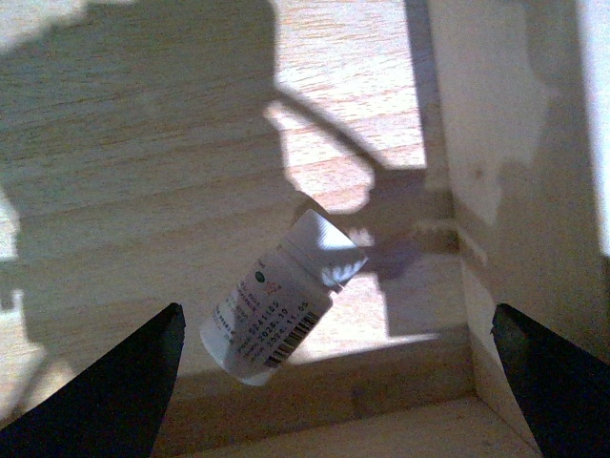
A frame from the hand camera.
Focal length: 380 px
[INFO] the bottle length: 5.1 centimeters
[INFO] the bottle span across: 2.4 centimeters
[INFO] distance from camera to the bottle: 10.6 centimeters
